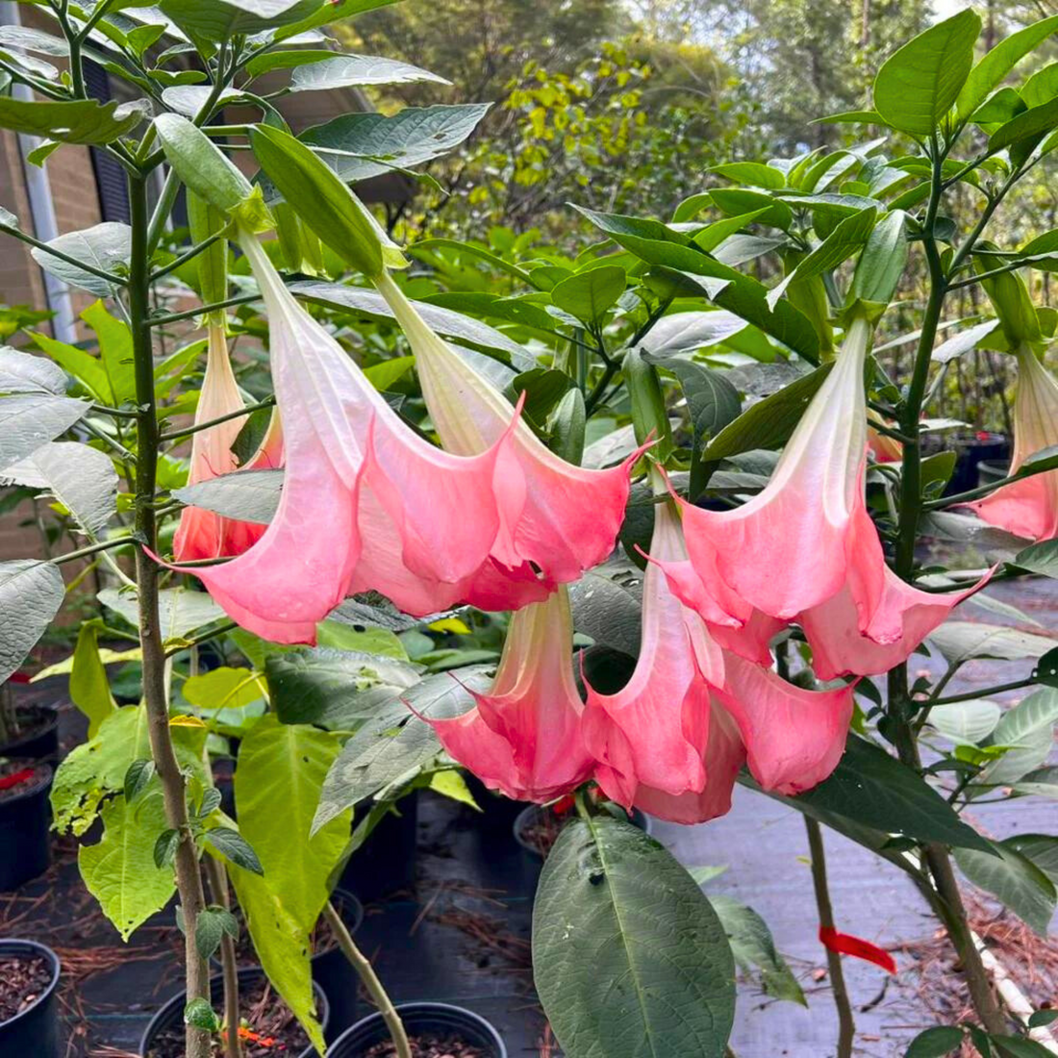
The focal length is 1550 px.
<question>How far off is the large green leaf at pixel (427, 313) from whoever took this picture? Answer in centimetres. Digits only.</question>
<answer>96.8</answer>
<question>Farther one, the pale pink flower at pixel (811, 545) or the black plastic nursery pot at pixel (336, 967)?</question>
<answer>black plastic nursery pot</answer>
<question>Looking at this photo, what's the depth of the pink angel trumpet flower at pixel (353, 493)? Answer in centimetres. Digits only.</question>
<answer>75.0</answer>
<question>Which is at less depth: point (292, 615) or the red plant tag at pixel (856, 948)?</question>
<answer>point (292, 615)</answer>
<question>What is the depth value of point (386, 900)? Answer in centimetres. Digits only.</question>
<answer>248.7</answer>
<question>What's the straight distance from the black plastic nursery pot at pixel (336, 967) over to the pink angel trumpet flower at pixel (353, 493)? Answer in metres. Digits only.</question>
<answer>1.413</answer>
